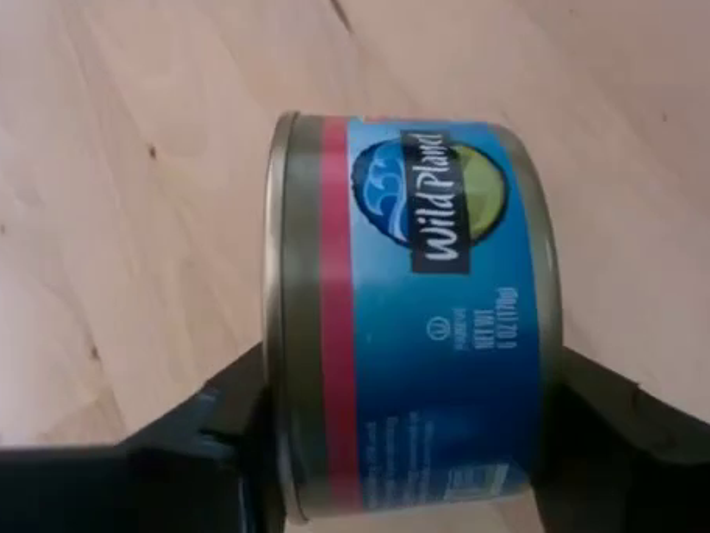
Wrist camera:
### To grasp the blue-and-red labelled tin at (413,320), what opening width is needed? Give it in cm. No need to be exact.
About 4 cm

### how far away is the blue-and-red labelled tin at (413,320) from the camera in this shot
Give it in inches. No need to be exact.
About 3 in

